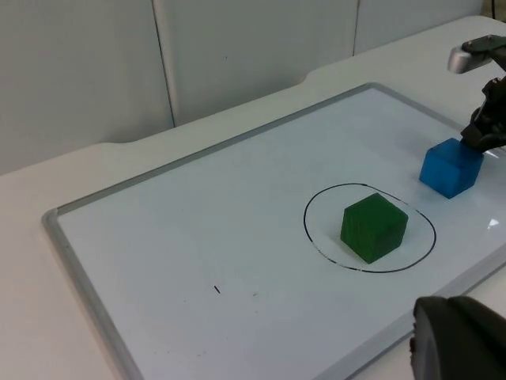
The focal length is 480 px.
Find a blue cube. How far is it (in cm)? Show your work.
Location: (452, 165)
Endpoints: (426, 154), (474, 181)
Apparent span = √((474 − 426)² + (181 − 154)²) = 55 px
Physical span ≈ 6.9 cm
Depth = focal length × physical span / apparent span = 480 × 6.9 / 55 = 60.2 cm
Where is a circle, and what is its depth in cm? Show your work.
Location: (322, 221)
Endpoints: (306, 205), (427, 255)
Apparent span = √((427 − 306)² + (255 − 205)²) = 131 px
Physical span ≈ 15.3 cm
Depth = focal length × physical span / apparent span = 480 × 15.3 / 131 = 56.1 cm
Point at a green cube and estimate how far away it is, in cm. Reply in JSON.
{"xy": [373, 229], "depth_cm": 49.8}
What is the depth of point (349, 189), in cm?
62.6
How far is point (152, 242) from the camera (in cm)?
56.7
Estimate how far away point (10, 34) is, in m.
0.588
